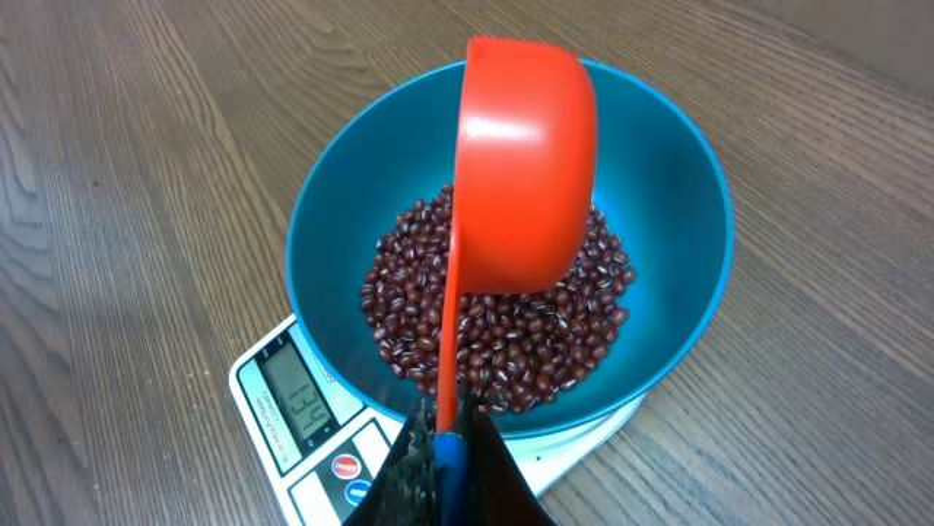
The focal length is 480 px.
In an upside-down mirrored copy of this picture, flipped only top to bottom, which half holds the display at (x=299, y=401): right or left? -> Left.
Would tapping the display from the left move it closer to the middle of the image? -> Yes.
